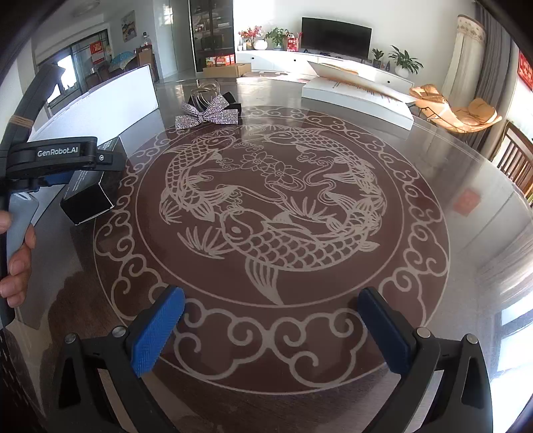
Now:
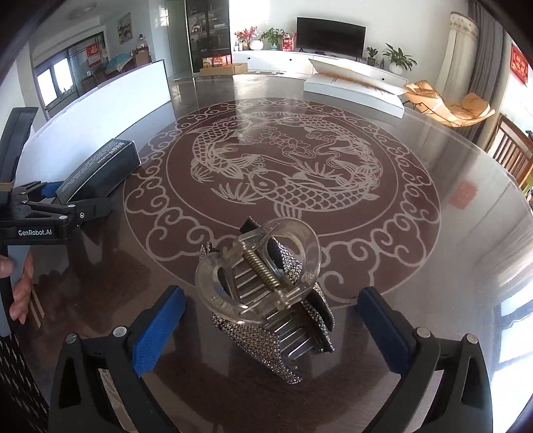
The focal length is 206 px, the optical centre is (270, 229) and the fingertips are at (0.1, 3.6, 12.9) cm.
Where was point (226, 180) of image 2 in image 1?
[194, 223]
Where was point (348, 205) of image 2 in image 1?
[339, 261]
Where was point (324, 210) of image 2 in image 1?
[307, 268]
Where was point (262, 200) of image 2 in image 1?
[232, 253]
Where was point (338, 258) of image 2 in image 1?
[316, 335]
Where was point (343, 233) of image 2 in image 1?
[327, 302]
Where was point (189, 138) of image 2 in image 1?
[164, 160]
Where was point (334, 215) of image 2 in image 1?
[319, 275]
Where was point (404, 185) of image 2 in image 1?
[411, 225]
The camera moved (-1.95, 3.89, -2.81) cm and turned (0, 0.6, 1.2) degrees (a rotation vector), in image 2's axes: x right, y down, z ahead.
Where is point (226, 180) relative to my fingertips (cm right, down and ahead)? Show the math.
Match in image 1: (194, 223)
Lens distortion: small
With the camera's turn undone = (194, 223) rotated by (0, -0.6, -1.2) degrees = (191, 225)
Disparity in y = 225 - 180 = 45 px
Pixels from centre = 225 - 229 = -4 px
Depth = (focal length × move down - pixels from centre × move ahead) / disparity = (206 × 3.89 - (-4) × (-2.81)) / 45 = (801.34 - 11.24) / 45 = 790.1 / 45 = 17.6 cm
Right of the camera ≈ -3.9 cm
Down from the camera ≈ -4.3 cm
From the fingertips = (right, down, depth) - fingertips = (-3.9, -4.3, 17.6) - (0.1, 3.6, 12.9) = (-4.0, -7.9, 4.7) cm
Between the fingers? no
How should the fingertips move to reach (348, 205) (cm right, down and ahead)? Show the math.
Match in image 1: (339, 261)
Lens distortion: small
With the camera's turn undone = (339, 261) rotated by (0, -0.6, -1.2) degrees = (337, 259)
Disparity in y = 259 - 205 = 54 px
Pixels from centre = 259 - 229 = 30 px
Depth = (focal length × move down - pixels from centre × move ahead) / disparity = (206 × 3.89 - 30 × (-2.81)) / 54 = (801.34 - (-84.3)) / 54 = 885.64 / 54 = 16.4 cm
Right of the camera ≈ 6.7 cm
Down from the camera ≈ -2.0 cm
From the fingertips = (right, down, depth) - fingertips = (6.7, -2.0, 16.4) - (0.1, 3.6, 12.9) = (6.6, -5.6, 3.5) cm
Between the fingers? no
